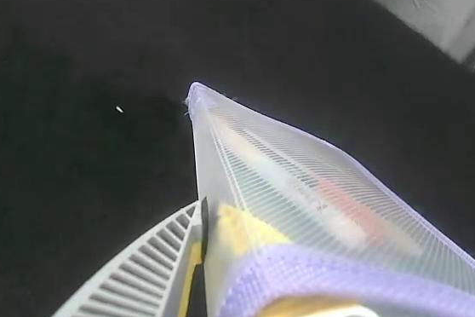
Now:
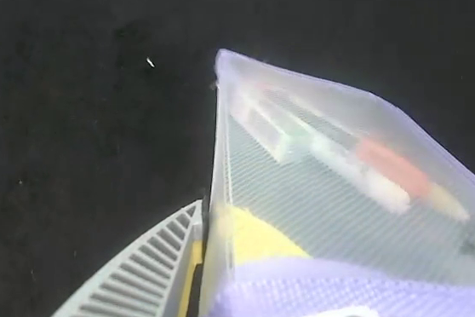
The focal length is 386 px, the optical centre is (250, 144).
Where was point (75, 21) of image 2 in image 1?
[45, 79]
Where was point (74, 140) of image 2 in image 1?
[34, 181]
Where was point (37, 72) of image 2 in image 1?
[5, 120]
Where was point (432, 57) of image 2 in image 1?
[353, 112]
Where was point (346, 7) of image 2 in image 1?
[280, 73]
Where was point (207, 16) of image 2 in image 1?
[163, 77]
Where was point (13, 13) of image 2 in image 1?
out of view
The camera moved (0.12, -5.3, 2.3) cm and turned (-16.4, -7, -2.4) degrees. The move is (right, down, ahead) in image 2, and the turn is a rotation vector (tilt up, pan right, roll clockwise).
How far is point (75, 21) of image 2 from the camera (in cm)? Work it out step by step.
Same point in image 1: (45, 79)
Lens distortion: small
Without the rotation = (45, 79) rotated by (16.4, 7, 2.4) degrees = (91, -45)
Parallax in y = -45 - 21 = -66 px
Pixels from centre = -45 - 144 = -189 px
Depth = (focal length · move down - pixels from centre · move ahead) / parallax = (386 · (-5.3) - (-189) · 2.3) / (-66) = (-2045.8 - (-434.7)) / (-66) = -1611.1 / (-66) = 24.4 cm
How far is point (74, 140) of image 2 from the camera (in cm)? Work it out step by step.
Same point in image 1: (34, 181)
Lens distortion: small
Without the rotation = (34, 181) rotated by (16.4, 7, 2.4) degrees = (90, 63)
Parallax in y = 63 - 140 = -77 px
Pixels from centre = 63 - 144 = -81 px
Depth = (focal length · move down - pixels from centre · move ahead) / parallax = (386 · (-5.3) - (-81) · 2.3) / (-77) = (-2045.8 - (-186.3)) / (-77) = -1859.5 / (-77) = 24.1 cm
